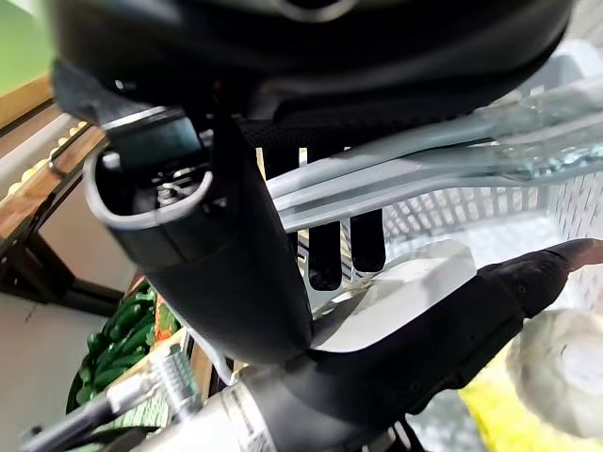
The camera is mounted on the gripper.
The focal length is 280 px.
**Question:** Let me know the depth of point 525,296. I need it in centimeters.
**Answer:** It's roughly 13.3 cm from the lens.

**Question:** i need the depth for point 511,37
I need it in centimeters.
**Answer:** Looks like 5.0 cm.

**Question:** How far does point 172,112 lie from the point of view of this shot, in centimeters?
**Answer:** It's 5.1 cm away.

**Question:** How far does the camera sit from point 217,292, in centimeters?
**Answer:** The camera is 6.6 cm from point 217,292.

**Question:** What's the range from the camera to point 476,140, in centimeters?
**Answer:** Around 9.0 cm.

